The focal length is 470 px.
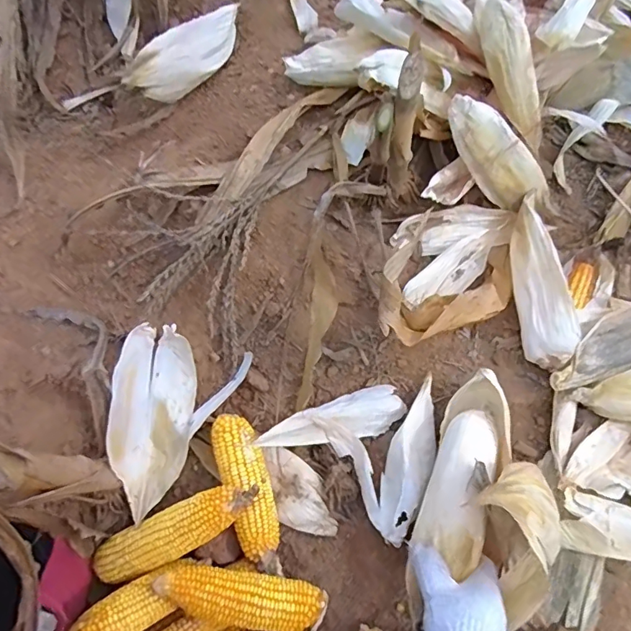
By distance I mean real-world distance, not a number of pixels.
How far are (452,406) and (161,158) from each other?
51.0 centimetres

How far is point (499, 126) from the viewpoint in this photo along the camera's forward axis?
61.5 centimetres

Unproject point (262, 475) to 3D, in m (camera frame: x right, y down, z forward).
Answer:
(-0.060, 0.184, 0.543)

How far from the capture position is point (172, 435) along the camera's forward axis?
570 millimetres

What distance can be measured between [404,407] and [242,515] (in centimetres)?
23.6

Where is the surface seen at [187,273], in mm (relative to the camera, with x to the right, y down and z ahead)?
(-155, -50, 579)

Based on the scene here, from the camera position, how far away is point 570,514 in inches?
21.26

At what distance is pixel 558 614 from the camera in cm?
50.2

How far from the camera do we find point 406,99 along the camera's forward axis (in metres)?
0.517

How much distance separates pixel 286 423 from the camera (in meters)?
0.555

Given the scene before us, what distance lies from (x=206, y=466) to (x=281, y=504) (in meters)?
0.102

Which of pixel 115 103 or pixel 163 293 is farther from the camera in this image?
pixel 115 103

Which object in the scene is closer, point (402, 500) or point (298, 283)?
point (402, 500)

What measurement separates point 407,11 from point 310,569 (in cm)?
74.3

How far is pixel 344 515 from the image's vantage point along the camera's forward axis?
56.5 centimetres

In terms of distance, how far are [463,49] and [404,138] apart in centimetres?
22.6

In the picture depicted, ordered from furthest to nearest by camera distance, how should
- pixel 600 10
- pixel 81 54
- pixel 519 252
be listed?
pixel 81 54 > pixel 600 10 > pixel 519 252

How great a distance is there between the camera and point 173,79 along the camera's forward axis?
2.337 ft

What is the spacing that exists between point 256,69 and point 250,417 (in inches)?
21.68

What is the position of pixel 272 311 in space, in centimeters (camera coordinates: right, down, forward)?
(-5.5, -0.5, 60.7)

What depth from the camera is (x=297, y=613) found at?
1.567ft

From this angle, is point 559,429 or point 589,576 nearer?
point 589,576

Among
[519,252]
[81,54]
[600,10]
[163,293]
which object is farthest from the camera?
[81,54]
